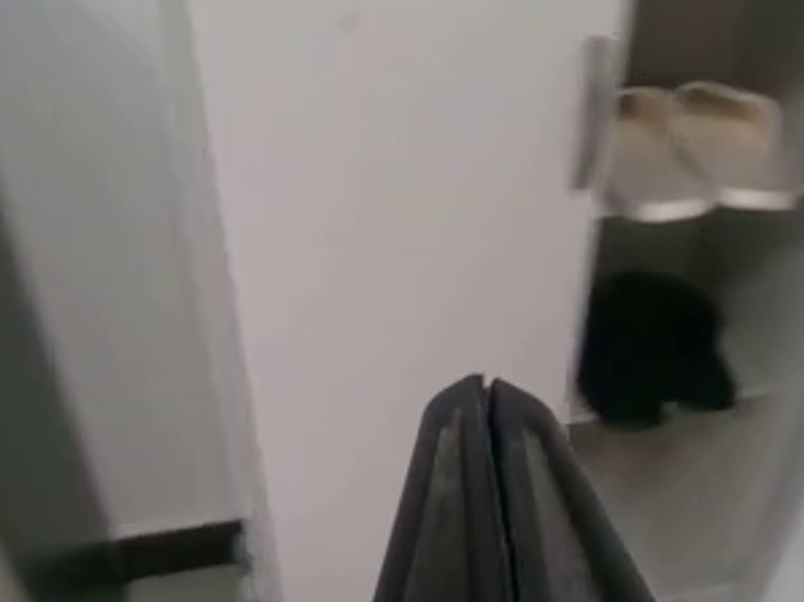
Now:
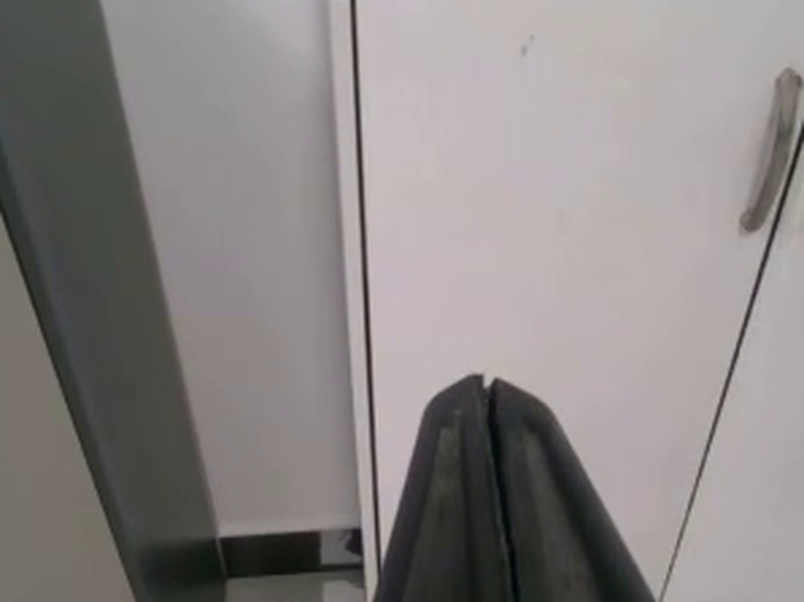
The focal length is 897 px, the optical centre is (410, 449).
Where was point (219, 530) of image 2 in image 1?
[114, 532]
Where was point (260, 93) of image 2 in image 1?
[111, 88]
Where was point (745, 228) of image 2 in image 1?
[574, 188]
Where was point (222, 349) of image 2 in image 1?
[99, 349]
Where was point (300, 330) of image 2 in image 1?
[177, 324]
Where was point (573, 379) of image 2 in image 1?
[432, 344]
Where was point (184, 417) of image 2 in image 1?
[66, 419]
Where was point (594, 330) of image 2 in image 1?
[446, 296]
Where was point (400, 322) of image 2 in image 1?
[257, 299]
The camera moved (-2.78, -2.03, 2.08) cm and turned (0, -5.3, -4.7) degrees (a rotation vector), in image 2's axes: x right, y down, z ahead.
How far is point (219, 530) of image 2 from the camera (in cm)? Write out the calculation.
Same point in image 1: (114, 532)
Lens distortion: small
Without the rotation = (114, 532) rotated by (0, 5.3, 4.7) degrees = (198, 509)
Parallax in x = 198 − 219 = -21 px
Pixels from centre = 198 − 410 = -212 px
Depth = (focal length × move right − pixels from centre × move ahead) / parallax = (897 × (-2.78) − (-212) × 2.08) / (-21) = (-2493.66 − (-440.96)) / (-21) = -2052.7 / (-21) = 97.7 cm
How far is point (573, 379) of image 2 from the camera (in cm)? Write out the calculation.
Same point in image 1: (432, 344)
Lens distortion: small
Without the rotation = (432, 344) rotated by (0, 5.3, 4.7) degrees = (524, 349)
Parallax in x = 524 − 573 = -49 px
Pixels from centre = 524 − 410 = 114 px
Depth = (focal length × move right − pixels from centre × move ahead) / parallax = (897 × (-2.78) − 114 × 2.08) / (-49) = (-2493.66 − 237.12) / (-49) = -2730.78 / (-49) = 55.7 cm
